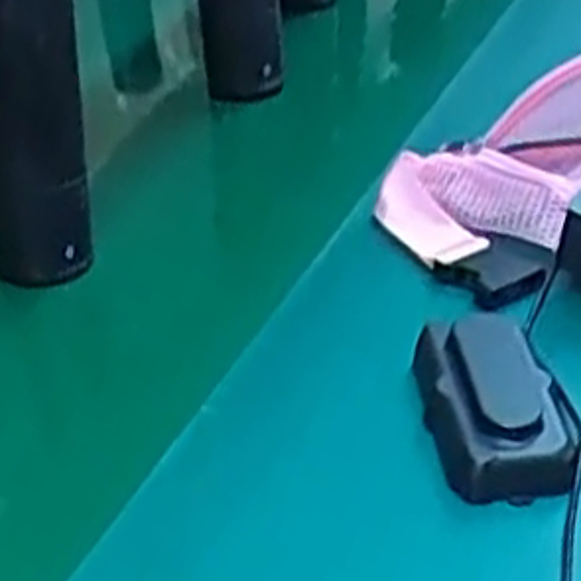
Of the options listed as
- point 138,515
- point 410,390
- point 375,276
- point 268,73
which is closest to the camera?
point 138,515

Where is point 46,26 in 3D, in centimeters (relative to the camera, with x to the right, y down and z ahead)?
(-11.9, -12.8, 61.4)

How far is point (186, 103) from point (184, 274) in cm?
12.0

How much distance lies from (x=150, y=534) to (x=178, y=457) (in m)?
0.039

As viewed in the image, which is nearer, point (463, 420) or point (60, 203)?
point (463, 420)

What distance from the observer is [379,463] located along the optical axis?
0.506 meters

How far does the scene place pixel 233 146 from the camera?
0.871 m

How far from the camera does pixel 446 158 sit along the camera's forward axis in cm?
68.5

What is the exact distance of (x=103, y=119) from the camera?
4.234 feet

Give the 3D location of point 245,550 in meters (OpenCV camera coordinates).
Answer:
(-0.017, 0.101, 0.476)

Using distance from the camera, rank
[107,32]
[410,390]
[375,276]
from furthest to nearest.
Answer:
[107,32] → [375,276] → [410,390]

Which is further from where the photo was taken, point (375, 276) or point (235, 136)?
point (235, 136)

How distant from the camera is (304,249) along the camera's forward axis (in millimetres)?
931

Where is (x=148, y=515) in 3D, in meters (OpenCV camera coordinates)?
(-0.056, 0.089, 0.486)

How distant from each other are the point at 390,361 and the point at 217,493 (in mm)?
111

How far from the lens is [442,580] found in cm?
47.5

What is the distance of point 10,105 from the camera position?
0.624m

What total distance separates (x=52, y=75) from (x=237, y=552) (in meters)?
0.273

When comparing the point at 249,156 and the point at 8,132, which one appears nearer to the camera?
the point at 8,132

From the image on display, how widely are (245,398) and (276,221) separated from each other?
1.282 feet

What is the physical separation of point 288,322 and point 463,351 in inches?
3.56

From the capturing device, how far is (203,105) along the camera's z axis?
839 millimetres

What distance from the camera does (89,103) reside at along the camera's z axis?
129.7cm
